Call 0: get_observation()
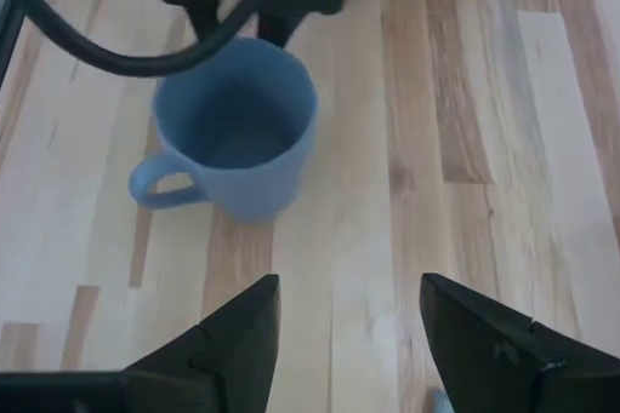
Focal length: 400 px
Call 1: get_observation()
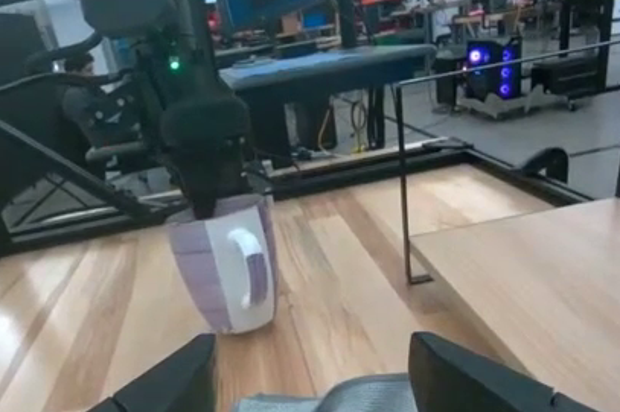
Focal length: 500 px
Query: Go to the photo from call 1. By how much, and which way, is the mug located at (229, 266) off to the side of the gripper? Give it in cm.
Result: 4.1 to the left
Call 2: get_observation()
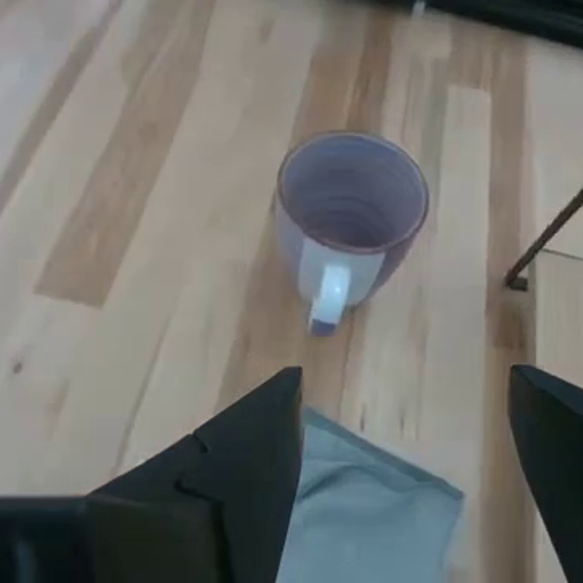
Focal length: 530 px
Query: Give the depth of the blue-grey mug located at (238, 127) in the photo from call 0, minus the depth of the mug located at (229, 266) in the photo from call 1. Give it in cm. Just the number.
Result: -9.5
